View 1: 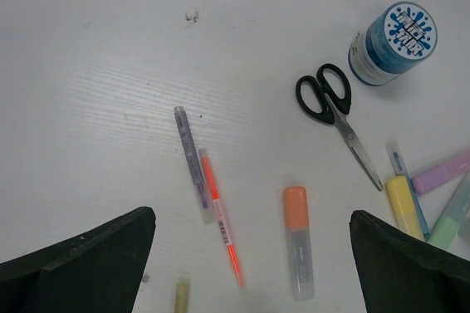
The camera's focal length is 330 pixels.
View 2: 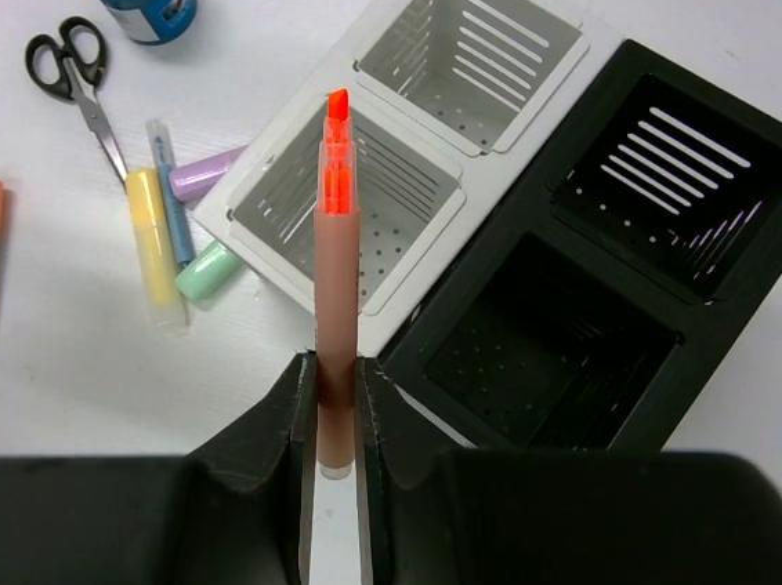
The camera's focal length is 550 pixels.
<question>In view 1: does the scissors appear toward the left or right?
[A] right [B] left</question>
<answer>A</answer>
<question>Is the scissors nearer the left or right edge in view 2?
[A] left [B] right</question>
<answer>A</answer>
